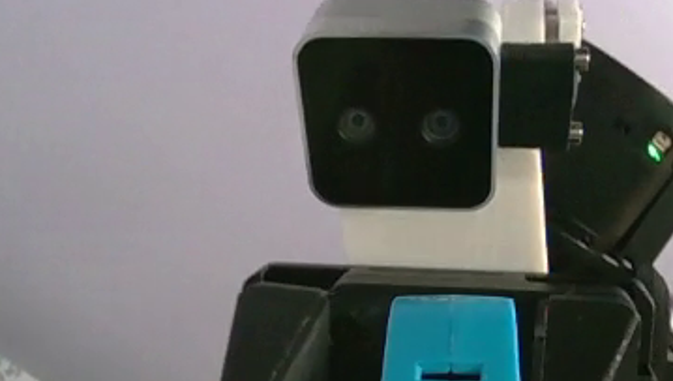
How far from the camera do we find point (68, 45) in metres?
0.759

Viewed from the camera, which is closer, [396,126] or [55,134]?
[396,126]

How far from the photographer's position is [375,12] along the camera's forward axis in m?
0.175

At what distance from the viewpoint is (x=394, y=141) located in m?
0.179

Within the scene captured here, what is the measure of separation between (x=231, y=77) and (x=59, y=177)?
0.615 ft

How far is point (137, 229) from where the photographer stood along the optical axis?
30.10 inches

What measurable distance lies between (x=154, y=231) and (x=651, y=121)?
57.6 cm

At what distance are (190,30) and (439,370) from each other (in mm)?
672

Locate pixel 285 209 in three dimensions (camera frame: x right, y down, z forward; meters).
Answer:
(-0.043, 0.018, 0.735)

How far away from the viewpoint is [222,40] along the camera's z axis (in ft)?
2.396

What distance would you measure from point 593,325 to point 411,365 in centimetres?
7.7

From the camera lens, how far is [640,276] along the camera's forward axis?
0.824 feet

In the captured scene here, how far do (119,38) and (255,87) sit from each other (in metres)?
0.129

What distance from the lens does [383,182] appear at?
0.185m

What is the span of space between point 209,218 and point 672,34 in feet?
1.420

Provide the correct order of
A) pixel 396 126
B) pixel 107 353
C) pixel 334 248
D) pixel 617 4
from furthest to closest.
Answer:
pixel 107 353 > pixel 334 248 > pixel 617 4 > pixel 396 126

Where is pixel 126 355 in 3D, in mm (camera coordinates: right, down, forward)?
(-196, 156, 779)

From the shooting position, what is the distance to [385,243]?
197 millimetres

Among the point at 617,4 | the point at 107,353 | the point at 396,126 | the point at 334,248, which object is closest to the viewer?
the point at 396,126

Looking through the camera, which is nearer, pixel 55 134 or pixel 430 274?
pixel 430 274

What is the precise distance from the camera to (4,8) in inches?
30.16

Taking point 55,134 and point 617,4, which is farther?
point 55,134

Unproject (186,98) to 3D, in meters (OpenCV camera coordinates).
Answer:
(-0.129, -0.079, 0.742)
